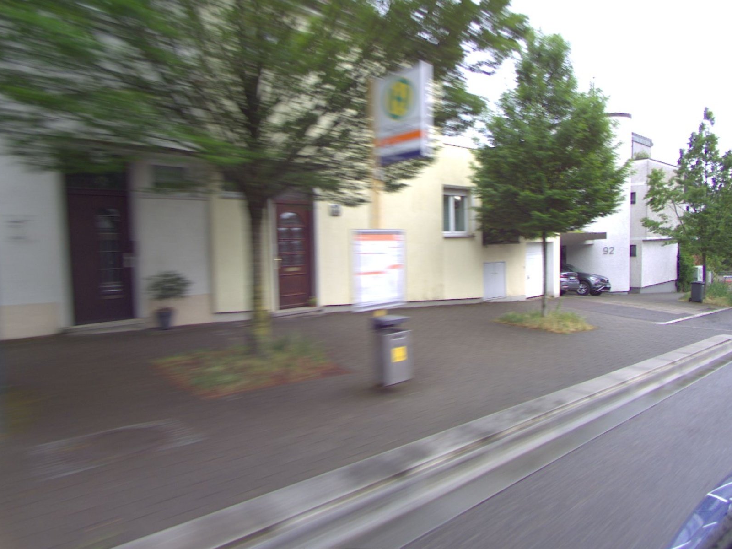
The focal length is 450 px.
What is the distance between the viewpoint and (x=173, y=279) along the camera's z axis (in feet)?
25.8

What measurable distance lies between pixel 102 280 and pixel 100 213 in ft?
7.72

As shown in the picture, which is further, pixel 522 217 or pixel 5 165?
pixel 522 217

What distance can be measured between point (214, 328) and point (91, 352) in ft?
7.28

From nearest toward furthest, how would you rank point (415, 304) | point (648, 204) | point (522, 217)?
point (522, 217) → point (415, 304) → point (648, 204)

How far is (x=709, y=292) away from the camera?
21.0 meters

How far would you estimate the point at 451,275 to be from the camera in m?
13.9

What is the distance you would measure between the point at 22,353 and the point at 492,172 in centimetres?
1052

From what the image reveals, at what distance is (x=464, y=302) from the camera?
1431 cm

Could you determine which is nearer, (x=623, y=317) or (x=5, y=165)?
(x=5, y=165)

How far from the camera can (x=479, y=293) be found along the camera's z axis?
1483 cm

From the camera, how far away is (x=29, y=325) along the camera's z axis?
23.1 ft

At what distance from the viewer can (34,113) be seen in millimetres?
3387

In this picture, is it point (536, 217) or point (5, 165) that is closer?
point (5, 165)

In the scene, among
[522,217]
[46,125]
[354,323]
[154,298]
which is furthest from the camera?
[522,217]

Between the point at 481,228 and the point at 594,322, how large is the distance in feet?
14.3

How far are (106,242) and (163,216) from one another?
1.04 meters

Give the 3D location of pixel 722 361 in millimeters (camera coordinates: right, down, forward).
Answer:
(6111, 1426, 7929)

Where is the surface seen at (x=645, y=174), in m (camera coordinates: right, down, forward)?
(15.05, -5.15, 24.68)

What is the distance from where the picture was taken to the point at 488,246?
49.9ft

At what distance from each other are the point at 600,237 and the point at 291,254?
725 inches

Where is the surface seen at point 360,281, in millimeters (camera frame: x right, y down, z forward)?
(-59, 75, 5059)

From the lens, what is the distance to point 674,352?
7542mm
